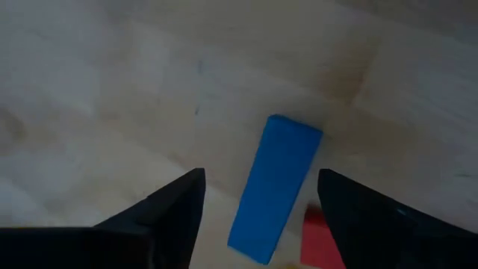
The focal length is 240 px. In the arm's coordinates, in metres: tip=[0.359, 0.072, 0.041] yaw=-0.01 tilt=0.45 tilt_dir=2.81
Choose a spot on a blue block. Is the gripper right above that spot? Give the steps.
Blue block: pixel (275, 186)
Going straight down, the gripper lands at: (279, 159)
Error right in the picture ≈ -0.001 m
Error up in the picture ≈ -0.015 m
Picture right, in the arm's axes = (cos(yaw), sin(yaw)) = (cos(-0.01), sin(-0.01)) = (1.000, -0.010)
Picture up, in the arm's axes = (-sin(yaw), cos(yaw)) = (0.010, 1.000)
Move = error right × picture right + error up × picture up = -0.001 × (1.000, -0.010) + (-0.015) × (0.010, 1.000) = (-0.001, -0.015) m
New position = tip + move = (0.359, 0.072) + (-0.001, -0.015) = (0.358, 0.057) m
Distance to move = √((-0.001)² + (-0.015)²) = 0.015 m
Lined up (within 0.02 m)? 0.015 < 0.02, so yes
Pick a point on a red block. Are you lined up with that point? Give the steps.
Red block: pixel (321, 239)
Going straight down, the gripper lands at: (279, 159)
Error right in the picture ≈ 0.025 m
Error up in the picture ≈ -0.043 m
Picture right, in the arm's axes = (cos(yaw), sin(yaw)) = (cos(-0.01), sin(-0.01)) = (1.000, -0.010)
Picture up, in the arm's axes = (-sin(yaw), cos(yaw)) = (0.010, 1.000)
Move = error right × picture right + error up × picture up = 0.025 × (1.000, -0.010) + (-0.043) × (0.010, 1.000) = (0.025, -0.043) m
New position = tip + move = (0.359, 0.072) + (0.025, -0.043) = (0.384, 0.029) m
Distance to move = √(0.025² + (-0.043)²) = 0.050 m
Lined up (within 0.02 m)? 0.050 ≥ 0.02, so no
